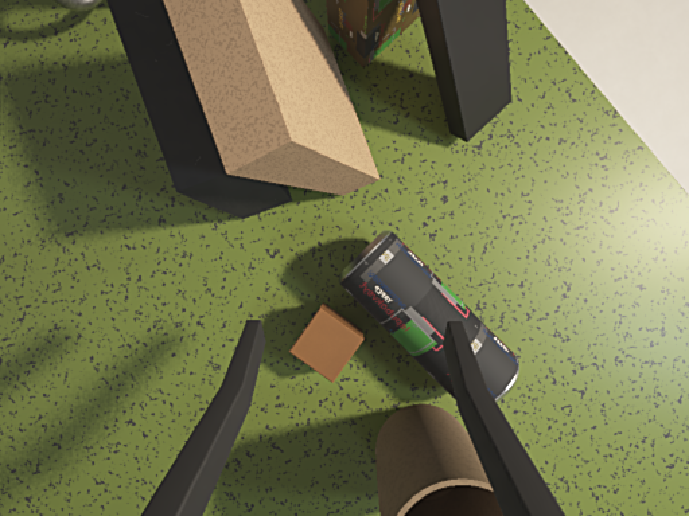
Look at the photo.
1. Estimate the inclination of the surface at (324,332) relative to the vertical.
90°
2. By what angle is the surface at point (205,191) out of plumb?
0°
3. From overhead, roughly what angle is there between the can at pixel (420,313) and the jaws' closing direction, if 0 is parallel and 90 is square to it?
45°
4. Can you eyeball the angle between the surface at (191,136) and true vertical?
90°
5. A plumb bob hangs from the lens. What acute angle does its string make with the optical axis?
1°
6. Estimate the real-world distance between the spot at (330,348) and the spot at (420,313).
3 inches
